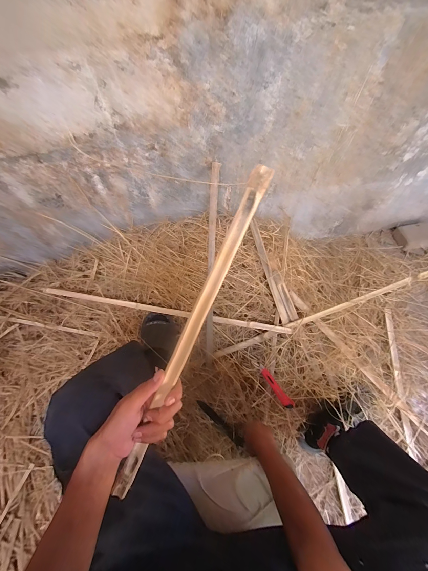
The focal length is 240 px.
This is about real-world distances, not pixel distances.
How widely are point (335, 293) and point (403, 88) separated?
644 mm

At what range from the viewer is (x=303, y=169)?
2.692 ft

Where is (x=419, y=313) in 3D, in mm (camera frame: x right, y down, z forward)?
(829, 113, 987)

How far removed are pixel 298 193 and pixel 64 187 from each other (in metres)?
0.793

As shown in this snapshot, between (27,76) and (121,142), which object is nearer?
(27,76)

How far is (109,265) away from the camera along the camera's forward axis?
0.940 metres

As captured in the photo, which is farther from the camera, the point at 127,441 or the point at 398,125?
the point at 398,125

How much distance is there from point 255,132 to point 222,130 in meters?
0.096

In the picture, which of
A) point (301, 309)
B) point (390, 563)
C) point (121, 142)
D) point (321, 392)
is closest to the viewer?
point (390, 563)

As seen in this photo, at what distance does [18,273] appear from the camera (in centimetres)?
105.8

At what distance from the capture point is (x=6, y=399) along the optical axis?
87.6 cm

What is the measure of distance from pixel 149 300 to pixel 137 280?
89 millimetres

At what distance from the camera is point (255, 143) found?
72.4 cm

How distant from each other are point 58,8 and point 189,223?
579 mm

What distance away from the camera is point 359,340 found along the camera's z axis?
2.921ft

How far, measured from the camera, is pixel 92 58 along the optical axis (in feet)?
1.685

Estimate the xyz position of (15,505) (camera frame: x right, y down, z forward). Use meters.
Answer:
(-0.584, 0.649, 0.721)

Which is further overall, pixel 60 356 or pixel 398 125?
pixel 60 356

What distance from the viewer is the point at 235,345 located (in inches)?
33.94

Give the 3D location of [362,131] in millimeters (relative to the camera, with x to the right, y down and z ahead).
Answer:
(439, -456, 724)

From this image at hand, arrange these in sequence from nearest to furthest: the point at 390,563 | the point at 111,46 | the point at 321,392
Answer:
the point at 390,563, the point at 111,46, the point at 321,392

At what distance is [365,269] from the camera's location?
3.511 ft

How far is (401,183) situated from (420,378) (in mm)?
723
